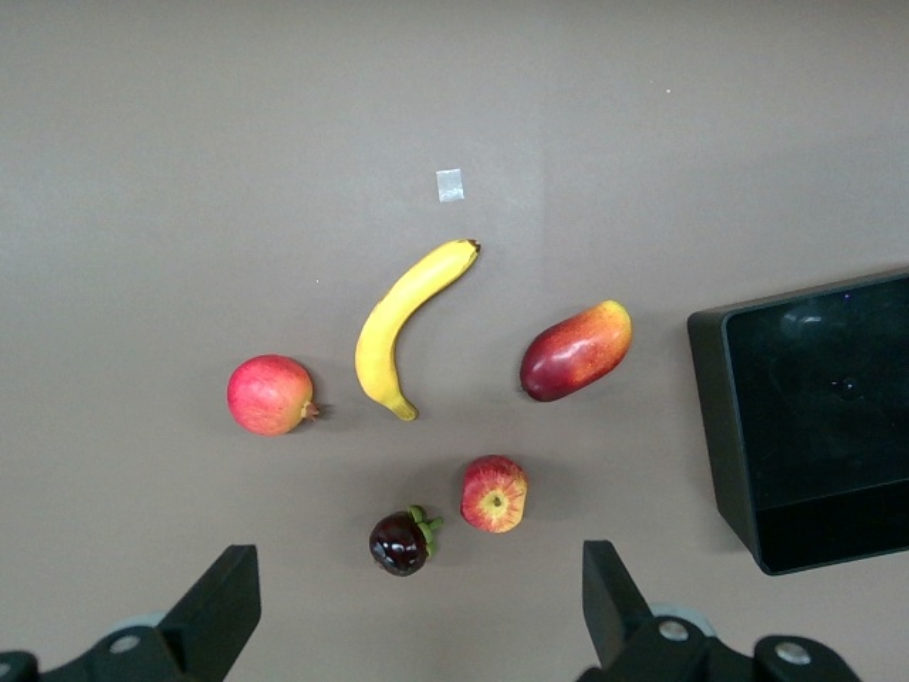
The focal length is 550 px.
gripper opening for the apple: 6.0 centimetres.
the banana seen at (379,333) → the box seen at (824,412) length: 45.8 centimetres.
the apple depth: 51.2 centimetres.
